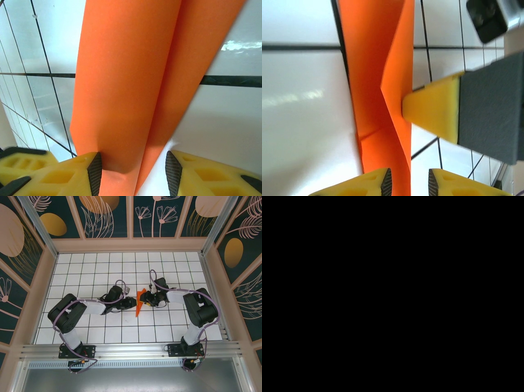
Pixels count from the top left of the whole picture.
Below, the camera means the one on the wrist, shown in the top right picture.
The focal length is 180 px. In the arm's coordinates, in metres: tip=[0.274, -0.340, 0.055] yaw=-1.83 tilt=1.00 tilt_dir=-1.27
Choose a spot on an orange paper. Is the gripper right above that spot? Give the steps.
Orange paper: at (372, 68)
Where the gripper would land: (355, 161)
Gap right in the image ≈ 0.012 m
Gap up in the image ≈ 0.064 m
Image right, in the arm's axes = (cos(yaw), sin(yaw)) = (cos(-1.83), sin(-1.83)) = (-0.256, -0.967)
Image up, in the arm's axes = (-sin(yaw), cos(yaw)) = (0.967, -0.256)
Move = gap right · image right + gap up · image up = 0.012 · (-0.256, -0.967) + 0.064 · (0.967, -0.256) = (0.059, -0.028) m
New position = tip + move = (0.274, -0.340) + (0.059, -0.028) = (0.333, -0.368) m
Distance to move = √(0.059² + (-0.028)²) = 0.065 m
Lined up (within 0.02 m)? 0.065 ≥ 0.02, so no
